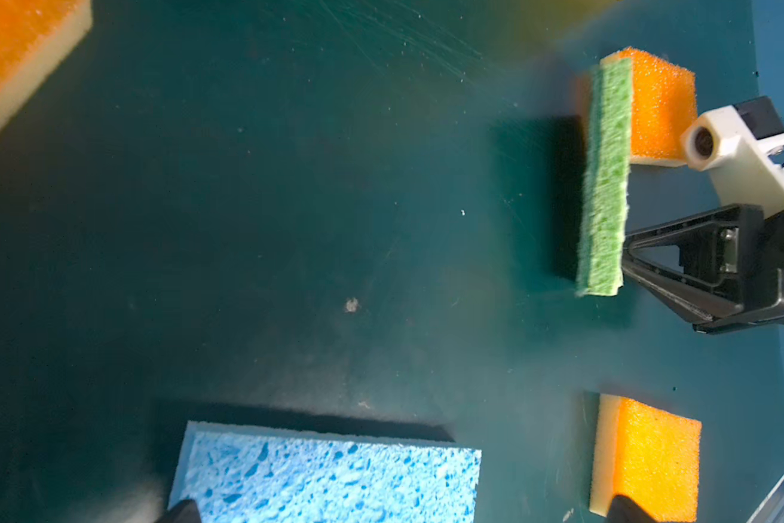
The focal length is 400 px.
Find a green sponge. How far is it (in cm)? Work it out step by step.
Pixel: (612, 78)
Edges: (598, 295), (614, 58)
Span in pixels = sqrt((614 - 598)**2 + (295 - 58)**2) = 238 px
Physical span ~ 14.0 cm
Distance = focal length * physical span / span in pixels = 400 * 14.0 / 238 = 23.5 cm
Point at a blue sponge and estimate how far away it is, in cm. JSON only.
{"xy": [337, 519], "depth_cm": 14.3}
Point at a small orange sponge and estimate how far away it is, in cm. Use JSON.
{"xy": [664, 110], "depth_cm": 30.0}
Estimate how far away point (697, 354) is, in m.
0.364
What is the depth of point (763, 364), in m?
0.483
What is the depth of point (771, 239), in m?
0.232
